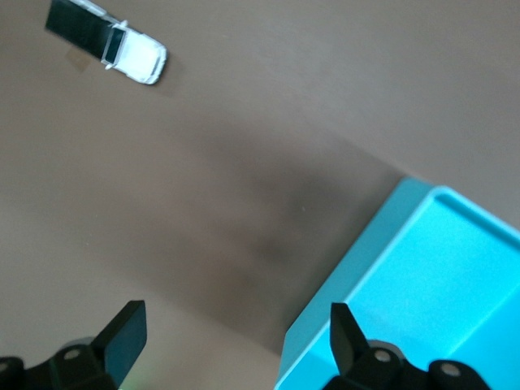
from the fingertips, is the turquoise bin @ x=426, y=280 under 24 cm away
No
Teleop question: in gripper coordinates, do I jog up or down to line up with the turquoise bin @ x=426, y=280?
Down
